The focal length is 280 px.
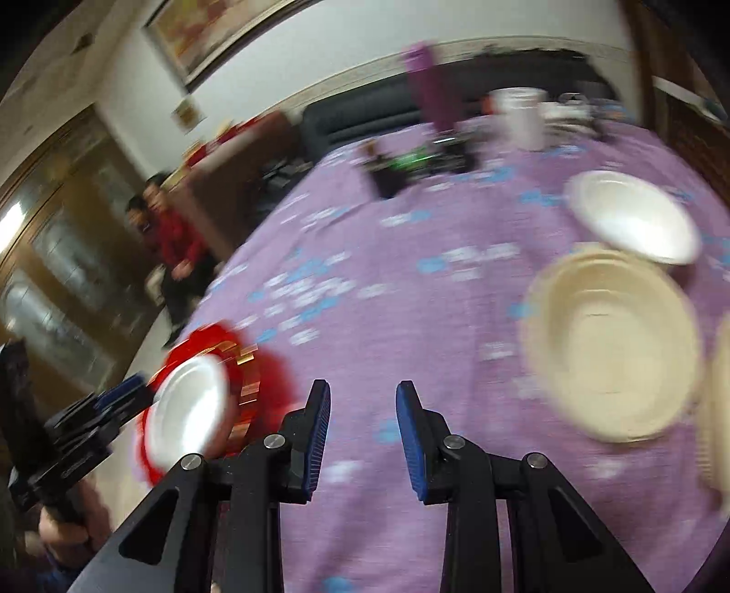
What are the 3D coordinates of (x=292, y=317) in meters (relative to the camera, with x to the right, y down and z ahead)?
(-0.080, 0.003, 0.325)

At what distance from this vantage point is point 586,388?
5.96 inches

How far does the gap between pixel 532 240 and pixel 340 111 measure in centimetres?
150.7

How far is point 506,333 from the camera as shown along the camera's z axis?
0.21 meters

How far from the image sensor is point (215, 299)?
16.20 inches

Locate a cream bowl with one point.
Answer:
(612, 342)

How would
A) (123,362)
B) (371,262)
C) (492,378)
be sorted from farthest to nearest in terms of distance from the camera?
(123,362), (371,262), (492,378)

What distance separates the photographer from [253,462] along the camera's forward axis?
6.5 centimetres

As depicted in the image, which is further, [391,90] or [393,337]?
[391,90]

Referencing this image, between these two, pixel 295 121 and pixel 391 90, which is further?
pixel 295 121

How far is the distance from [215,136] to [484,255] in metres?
1.68

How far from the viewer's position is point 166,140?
1.87 meters

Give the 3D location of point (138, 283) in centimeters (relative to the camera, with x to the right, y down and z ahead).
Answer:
(-238.6, -33.5, 231.4)

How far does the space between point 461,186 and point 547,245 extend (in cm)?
17.1

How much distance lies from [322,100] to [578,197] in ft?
5.41

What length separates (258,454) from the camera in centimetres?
6.8

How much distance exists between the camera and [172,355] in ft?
1.00

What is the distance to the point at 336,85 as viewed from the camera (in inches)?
51.81
